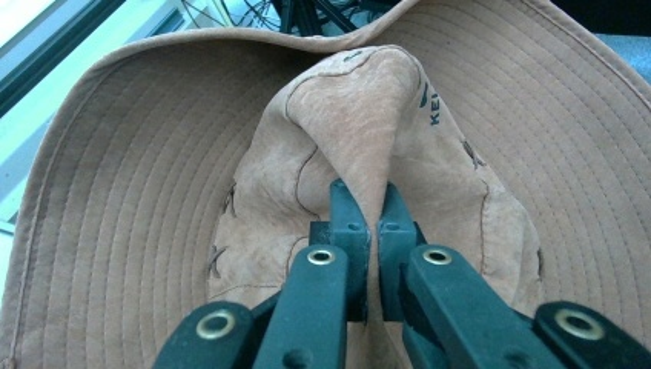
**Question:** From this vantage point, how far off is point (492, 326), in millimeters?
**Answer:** 54mm from the camera.

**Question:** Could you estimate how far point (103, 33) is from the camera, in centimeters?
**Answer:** It's roughly 111.8cm from the lens.

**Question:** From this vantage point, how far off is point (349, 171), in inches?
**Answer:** The camera is 3.8in from point (349, 171).

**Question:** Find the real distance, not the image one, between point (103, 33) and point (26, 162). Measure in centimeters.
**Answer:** roughly 50.1cm

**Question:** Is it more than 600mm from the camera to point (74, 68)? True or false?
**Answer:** True

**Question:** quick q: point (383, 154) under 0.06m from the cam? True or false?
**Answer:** False

